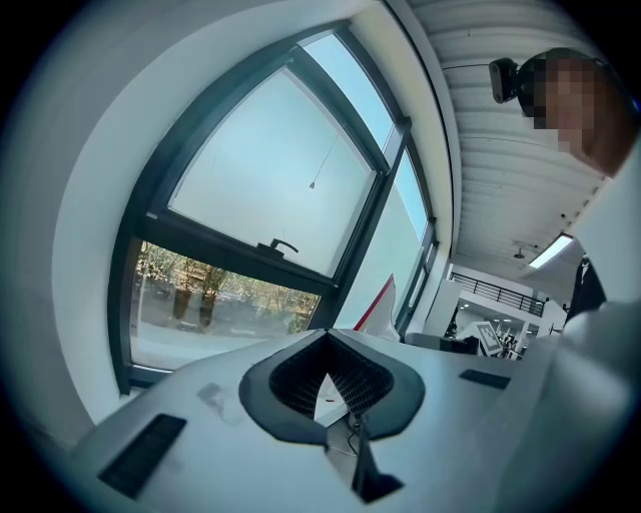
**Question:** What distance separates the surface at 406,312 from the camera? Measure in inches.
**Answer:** 79.7 in from the camera.

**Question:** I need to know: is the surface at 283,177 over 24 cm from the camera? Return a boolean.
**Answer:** True

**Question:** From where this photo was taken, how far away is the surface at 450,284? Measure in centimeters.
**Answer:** Somewhere near 222.7 cm.

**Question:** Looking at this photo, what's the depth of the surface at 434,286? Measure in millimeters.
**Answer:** Roughly 2390 mm.

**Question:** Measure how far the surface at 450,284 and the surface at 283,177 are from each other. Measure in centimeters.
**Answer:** That's roughly 307.3 cm.

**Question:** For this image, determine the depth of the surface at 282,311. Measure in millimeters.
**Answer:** Approximately 766 mm.

